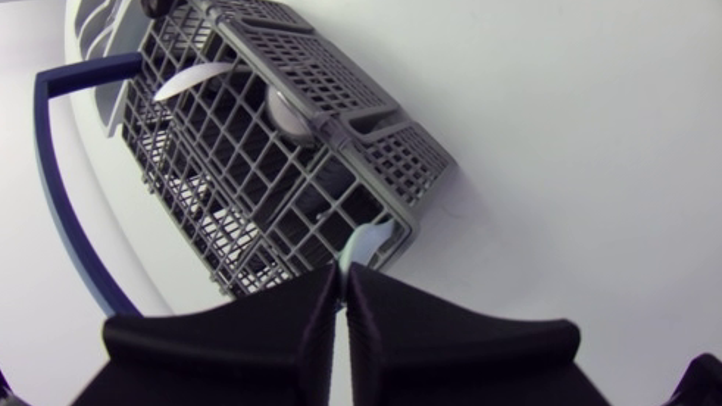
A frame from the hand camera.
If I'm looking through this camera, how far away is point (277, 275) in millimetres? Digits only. 191
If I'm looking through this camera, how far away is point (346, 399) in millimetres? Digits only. 396
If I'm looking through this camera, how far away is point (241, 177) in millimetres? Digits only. 179
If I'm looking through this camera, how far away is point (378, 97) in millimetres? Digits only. 224
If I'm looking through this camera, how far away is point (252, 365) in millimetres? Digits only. 38
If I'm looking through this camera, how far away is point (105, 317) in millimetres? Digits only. 465
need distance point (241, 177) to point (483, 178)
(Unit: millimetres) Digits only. 168
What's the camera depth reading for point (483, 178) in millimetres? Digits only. 236
